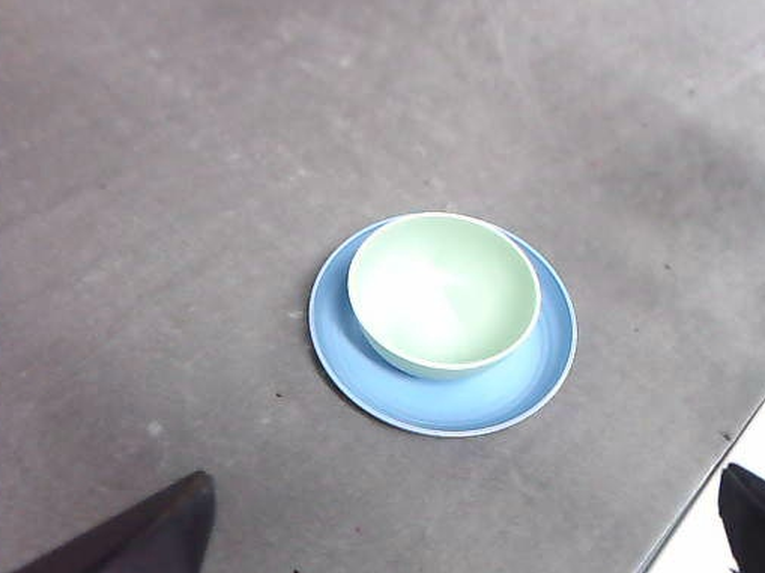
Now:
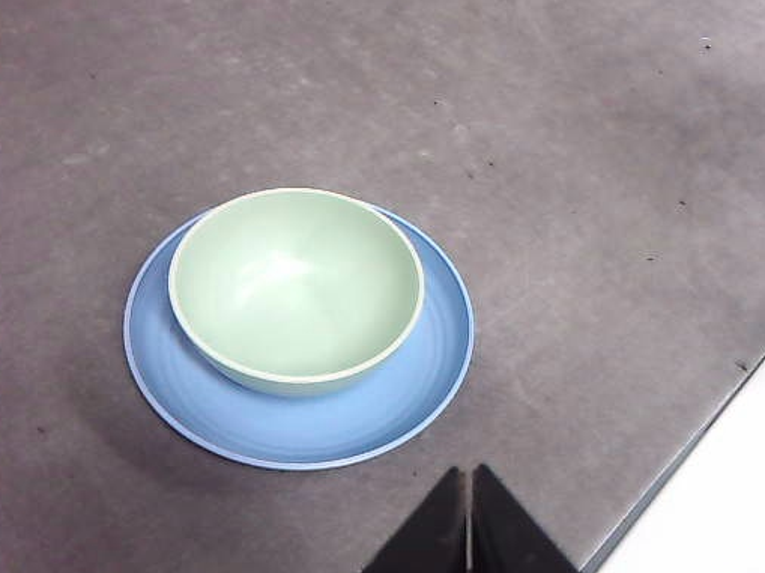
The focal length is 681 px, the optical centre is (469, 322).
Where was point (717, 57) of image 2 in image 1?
[701, 103]
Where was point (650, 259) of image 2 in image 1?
[636, 330]
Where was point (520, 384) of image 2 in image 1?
[516, 471]
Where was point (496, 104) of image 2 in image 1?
[486, 177]
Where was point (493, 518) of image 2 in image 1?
on the gripper
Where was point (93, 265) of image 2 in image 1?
[118, 384]
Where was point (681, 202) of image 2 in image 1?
[666, 266]
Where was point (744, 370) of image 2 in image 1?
[728, 440]
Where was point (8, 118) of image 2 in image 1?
[28, 238]
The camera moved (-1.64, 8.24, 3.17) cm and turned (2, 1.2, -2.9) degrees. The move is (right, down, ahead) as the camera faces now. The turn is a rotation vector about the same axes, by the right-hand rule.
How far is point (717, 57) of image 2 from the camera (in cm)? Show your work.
Same point in image 1: (701, 103)
Lens distortion: small
Corrected for the turn = (701, 103) rotated by (-2, -1.2, 2.9) degrees = (693, 142)
Shift in y = 142 - 57 = 85 px
Pixels from centre = 142 - 322 = -180 px
Depth = (focal length * move down - pixels from centre * move ahead) / shift = (681 * 8.24 - (-180) * 3.17) / 85 = (5611.44 - (-570.6)) / 85 = 6182.04 / 85 = 72.7 cm
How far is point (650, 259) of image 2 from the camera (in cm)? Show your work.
Same point in image 1: (636, 330)
Lens distortion: small
Corrected for the turn = (636, 330) rotated by (-2, -1.2, 2.9) degrees = (620, 362)
Shift in y = 362 - 259 = 103 px
Pixels from centre = 362 - 322 = 40 px
Depth = (focal length * move down - pixels from centre * move ahead) / shift = (681 * 8.24 - 40 * 3.17) / 103 = (5611.44 - 126.8) / 103 = 5484.64 / 103 = 53.2 cm
